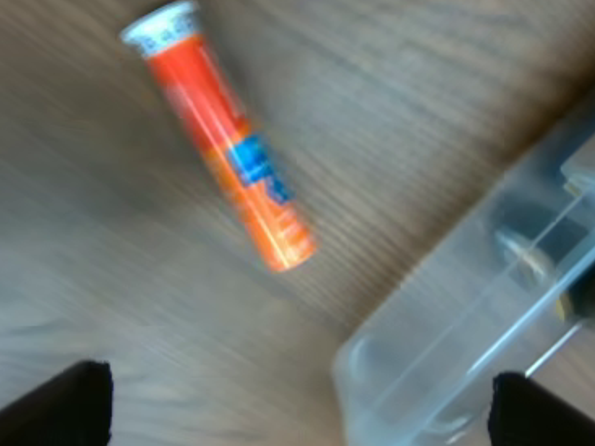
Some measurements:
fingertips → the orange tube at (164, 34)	189 mm
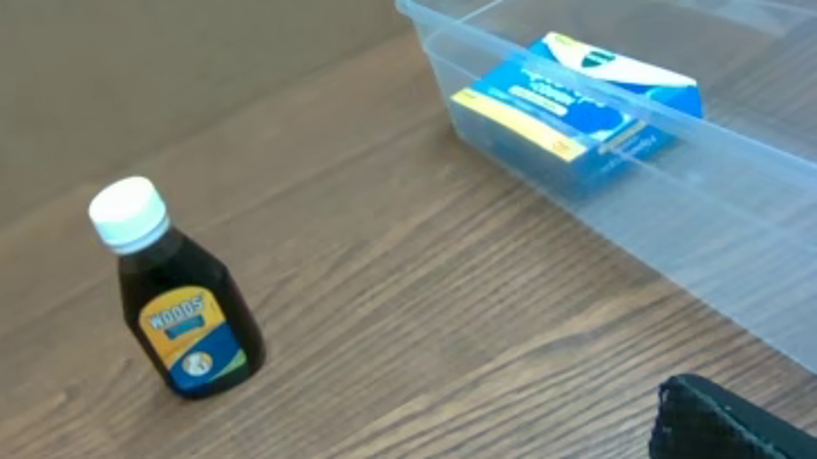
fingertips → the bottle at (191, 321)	240 mm
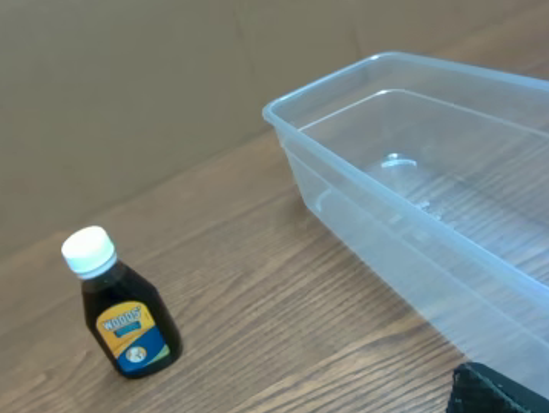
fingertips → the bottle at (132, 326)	241 mm
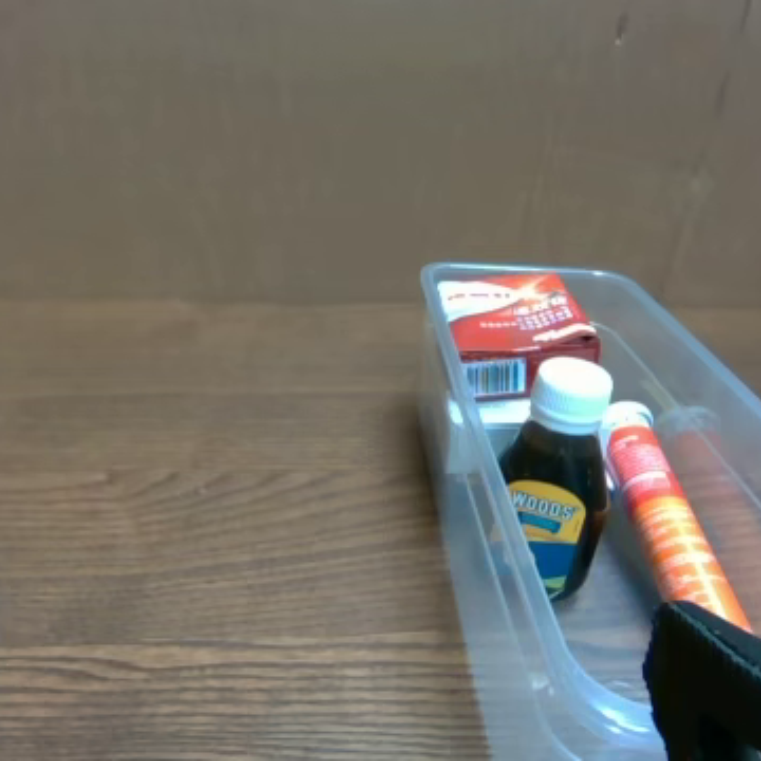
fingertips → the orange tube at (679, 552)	267 mm
